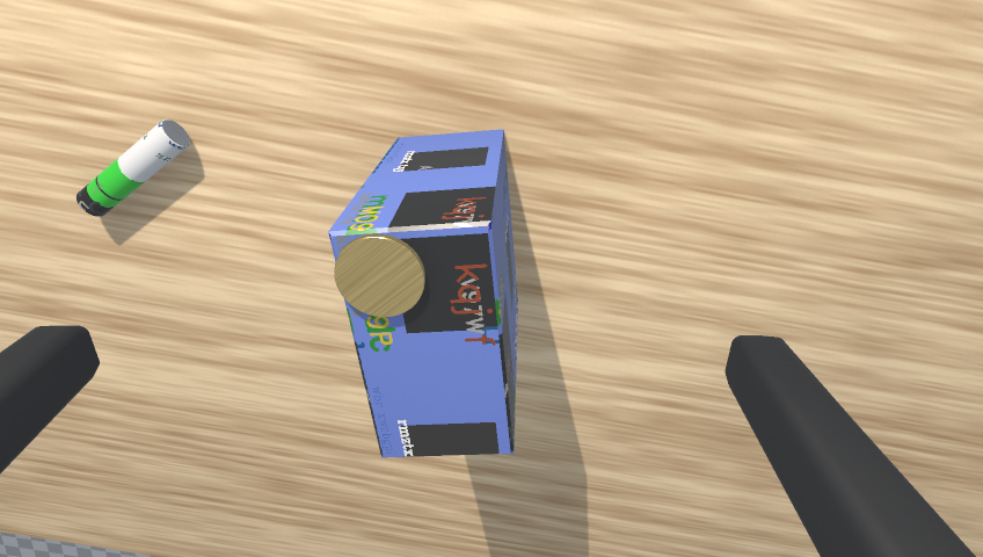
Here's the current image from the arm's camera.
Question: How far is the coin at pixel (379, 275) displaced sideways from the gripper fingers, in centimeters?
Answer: Approximately 1.2 cm left.

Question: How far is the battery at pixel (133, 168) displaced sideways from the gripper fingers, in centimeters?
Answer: Approximately 10.4 cm left.

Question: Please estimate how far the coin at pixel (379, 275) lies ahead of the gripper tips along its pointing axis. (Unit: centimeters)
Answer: Estimated 3.7 cm.

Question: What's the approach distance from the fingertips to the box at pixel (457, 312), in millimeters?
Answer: Close to 39 mm.

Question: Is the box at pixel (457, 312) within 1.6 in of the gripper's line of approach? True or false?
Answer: True.

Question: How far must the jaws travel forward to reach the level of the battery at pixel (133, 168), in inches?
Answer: The battery at pixel (133, 168): 4.4 in.

